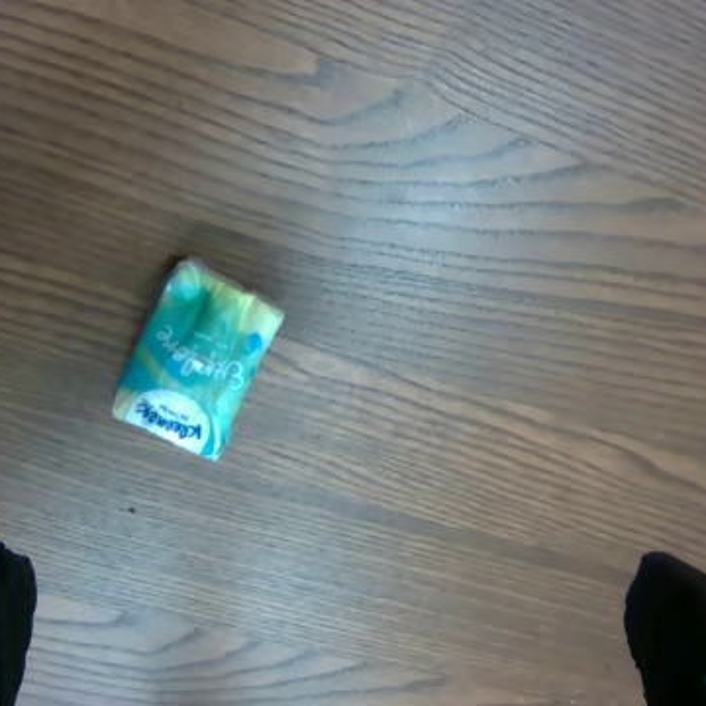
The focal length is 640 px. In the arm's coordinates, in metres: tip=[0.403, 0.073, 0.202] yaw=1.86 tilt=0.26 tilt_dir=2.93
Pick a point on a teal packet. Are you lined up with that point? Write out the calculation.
Teal packet: at (212, 324)
Going straight down, the gripper lands at: (266, 337)
Offset right in the picture ≈ -0.022 m
Offset up in the picture ≈ 0.007 m
Picture right, in the arm's axes = (cos(yaw), sin(yaw)) = (cos(1.86), sin(1.86)) = (-0.285, 0.958)
Picture up, in the arm's axes = (-sin(yaw), cos(yaw)) = (-0.958, -0.285)
Move = offset right × picture right + offset up × picture up = -0.022 × (-0.285, 0.958) + 0.007 × (-0.958, -0.285) = (0.000, -0.023) m
Target = tip + move = (0.403, 0.073) + (0.000, -0.023) = (0.403, 0.050) m
Length of the move = √(0.000² + (-0.023)²) = 0.023 m
Lined up (within 0.02 m)? 0.023 ≥ 0.02, so no
